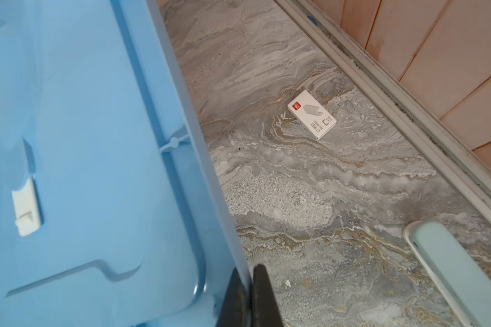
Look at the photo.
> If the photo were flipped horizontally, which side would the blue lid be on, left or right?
right
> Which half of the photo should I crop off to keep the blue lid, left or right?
right
